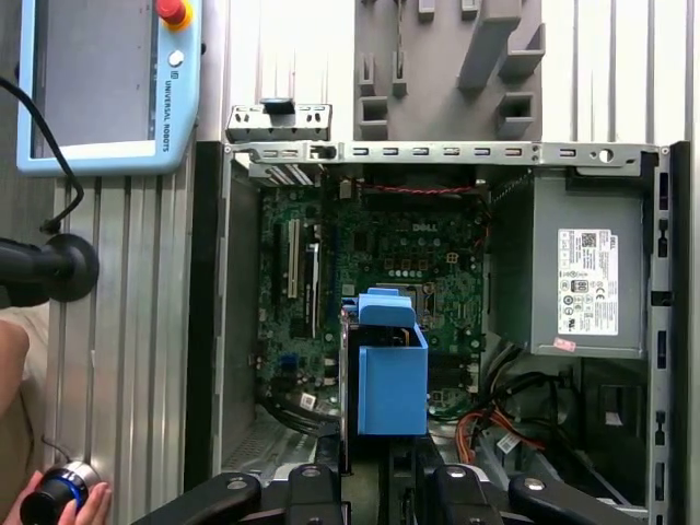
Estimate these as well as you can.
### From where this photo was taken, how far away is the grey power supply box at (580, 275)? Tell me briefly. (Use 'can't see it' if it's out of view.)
Around 31.6 centimeters.

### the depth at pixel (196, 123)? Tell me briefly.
Somewhere near 48.6 centimeters.

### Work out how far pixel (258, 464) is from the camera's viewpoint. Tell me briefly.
Looks like 36.5 centimeters.

